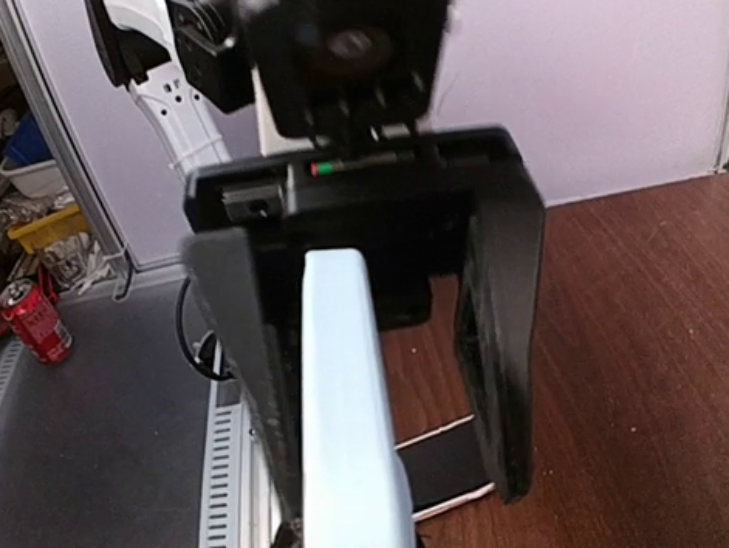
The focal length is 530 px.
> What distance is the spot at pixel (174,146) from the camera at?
approx. 44.7cm
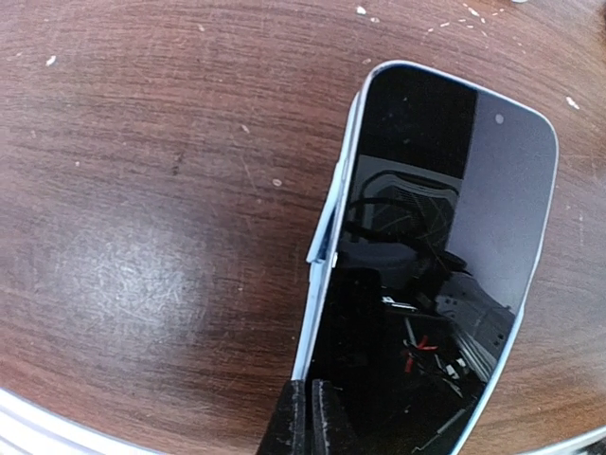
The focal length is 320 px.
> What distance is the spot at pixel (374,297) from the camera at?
approx. 9.1cm
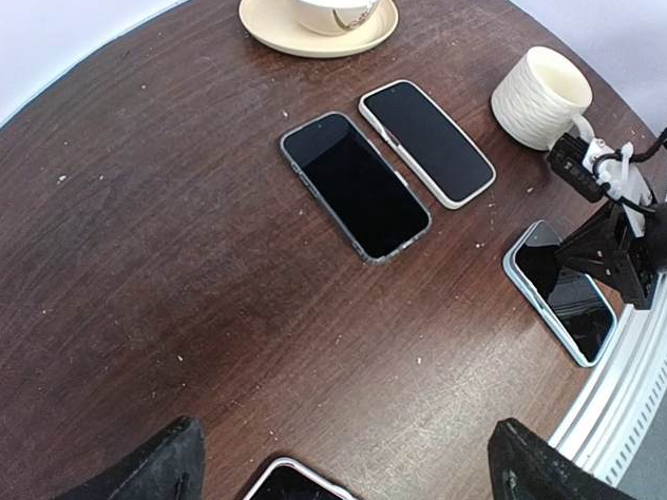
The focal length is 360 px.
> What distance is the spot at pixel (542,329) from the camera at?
approx. 29.5cm
